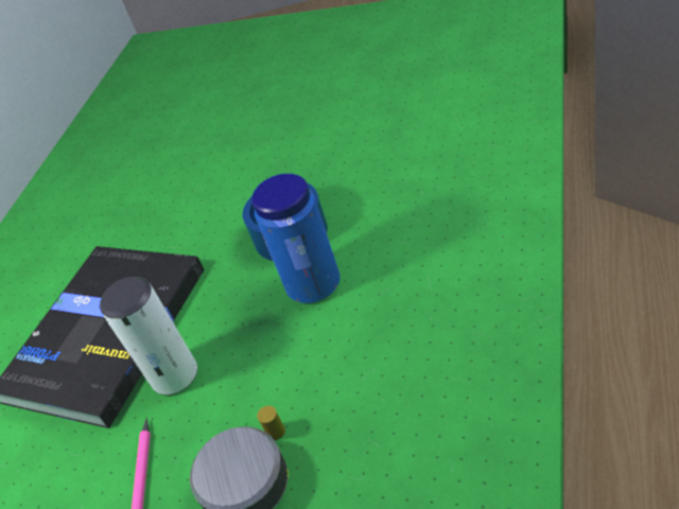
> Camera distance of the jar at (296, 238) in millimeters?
769mm from the camera.
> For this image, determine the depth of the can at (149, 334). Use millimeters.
I'd say 729mm.
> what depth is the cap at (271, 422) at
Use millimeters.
Around 706mm.
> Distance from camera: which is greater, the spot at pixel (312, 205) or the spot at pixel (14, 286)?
The spot at pixel (14, 286), by depth.
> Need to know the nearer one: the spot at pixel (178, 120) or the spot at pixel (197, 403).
The closer one is the spot at pixel (197, 403).
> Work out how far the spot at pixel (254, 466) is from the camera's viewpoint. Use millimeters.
670mm, roughly.
